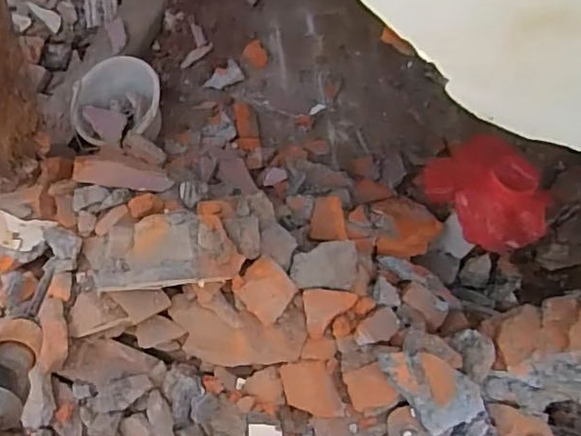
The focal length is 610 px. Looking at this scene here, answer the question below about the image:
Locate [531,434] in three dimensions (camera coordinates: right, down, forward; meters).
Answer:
(0.455, 0.416, 1.231)

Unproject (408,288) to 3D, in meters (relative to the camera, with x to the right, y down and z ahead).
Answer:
(0.251, 0.156, 1.377)

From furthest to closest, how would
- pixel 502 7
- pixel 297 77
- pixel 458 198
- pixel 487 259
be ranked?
1. pixel 297 77
2. pixel 487 259
3. pixel 458 198
4. pixel 502 7

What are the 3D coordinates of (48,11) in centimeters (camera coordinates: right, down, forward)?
(-78.0, -66.8, 192.0)

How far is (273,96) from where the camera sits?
1.84 metres

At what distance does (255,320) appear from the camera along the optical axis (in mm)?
1253

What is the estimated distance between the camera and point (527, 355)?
111.4 centimetres

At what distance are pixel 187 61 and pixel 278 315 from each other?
1003 mm

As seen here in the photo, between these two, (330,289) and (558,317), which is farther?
(330,289)

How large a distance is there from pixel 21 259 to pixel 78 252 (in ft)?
0.42

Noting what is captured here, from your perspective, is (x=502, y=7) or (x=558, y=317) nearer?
(x=502, y=7)

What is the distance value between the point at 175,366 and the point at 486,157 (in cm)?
84.3

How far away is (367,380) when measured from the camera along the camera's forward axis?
3.932ft

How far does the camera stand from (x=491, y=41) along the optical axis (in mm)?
537

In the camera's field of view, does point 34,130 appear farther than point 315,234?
No

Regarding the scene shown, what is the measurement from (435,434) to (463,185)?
0.53 metres

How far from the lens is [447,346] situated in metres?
1.23

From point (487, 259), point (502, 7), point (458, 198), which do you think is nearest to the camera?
point (502, 7)

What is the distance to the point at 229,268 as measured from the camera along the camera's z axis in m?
1.18

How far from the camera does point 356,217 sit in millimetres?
1542

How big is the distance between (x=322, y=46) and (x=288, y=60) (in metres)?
0.12

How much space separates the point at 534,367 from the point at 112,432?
91.0 cm

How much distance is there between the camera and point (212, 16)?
2050 mm
